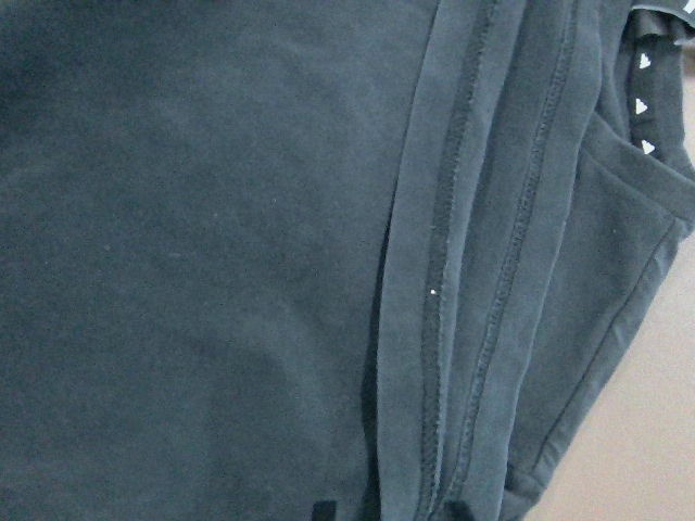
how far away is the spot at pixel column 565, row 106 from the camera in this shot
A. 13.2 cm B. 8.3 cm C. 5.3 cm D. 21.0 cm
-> D. 21.0 cm
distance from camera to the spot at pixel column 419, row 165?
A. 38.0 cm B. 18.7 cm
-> B. 18.7 cm
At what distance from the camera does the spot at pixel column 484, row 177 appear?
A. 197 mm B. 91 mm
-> A. 197 mm
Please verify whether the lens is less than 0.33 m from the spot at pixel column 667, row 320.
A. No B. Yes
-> B. Yes
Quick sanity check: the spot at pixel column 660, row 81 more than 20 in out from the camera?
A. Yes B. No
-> B. No
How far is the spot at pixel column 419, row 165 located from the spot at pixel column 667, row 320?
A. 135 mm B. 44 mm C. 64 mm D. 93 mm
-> A. 135 mm
